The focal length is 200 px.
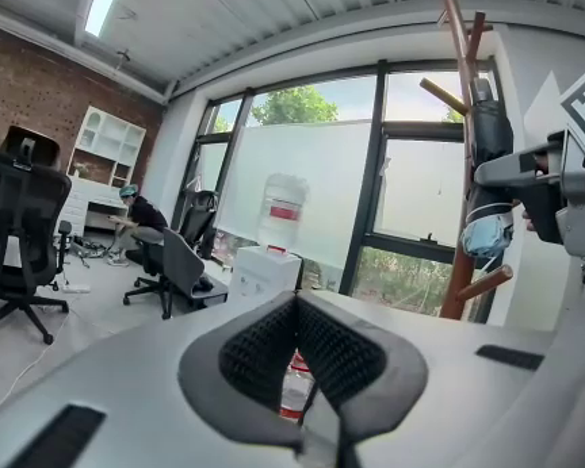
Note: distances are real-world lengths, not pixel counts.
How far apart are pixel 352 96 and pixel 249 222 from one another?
1557 mm

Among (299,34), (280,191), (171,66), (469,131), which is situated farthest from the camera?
(171,66)

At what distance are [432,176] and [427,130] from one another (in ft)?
1.08

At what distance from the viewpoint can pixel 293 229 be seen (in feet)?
3.89

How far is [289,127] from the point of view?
1.82 m

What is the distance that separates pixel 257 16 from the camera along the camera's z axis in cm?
124.2

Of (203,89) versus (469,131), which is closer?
(469,131)

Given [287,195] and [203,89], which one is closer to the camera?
[287,195]

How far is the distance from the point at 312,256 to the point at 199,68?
9.759ft

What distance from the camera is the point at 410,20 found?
85.8 cm

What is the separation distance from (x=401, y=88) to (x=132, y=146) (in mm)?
3749

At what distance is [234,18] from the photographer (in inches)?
49.95

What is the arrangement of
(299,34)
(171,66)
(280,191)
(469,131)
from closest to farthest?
1. (469,131)
2. (280,191)
3. (299,34)
4. (171,66)

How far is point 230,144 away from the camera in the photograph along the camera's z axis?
2185 millimetres

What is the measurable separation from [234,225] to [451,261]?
76.82 inches

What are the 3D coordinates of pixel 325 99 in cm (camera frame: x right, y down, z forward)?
(31.8, -125.5, 163.8)

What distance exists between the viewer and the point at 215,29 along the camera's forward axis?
142.3 cm

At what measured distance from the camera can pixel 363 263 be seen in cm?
146.1

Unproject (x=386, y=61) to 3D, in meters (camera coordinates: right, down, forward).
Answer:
(0.822, -1.436, 1.259)

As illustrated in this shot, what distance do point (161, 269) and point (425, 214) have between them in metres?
2.03

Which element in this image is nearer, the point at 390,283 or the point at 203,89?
the point at 390,283

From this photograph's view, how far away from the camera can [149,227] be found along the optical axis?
2210 millimetres

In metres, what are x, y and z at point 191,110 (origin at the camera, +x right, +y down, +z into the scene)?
(-1.497, -1.755, 2.443)
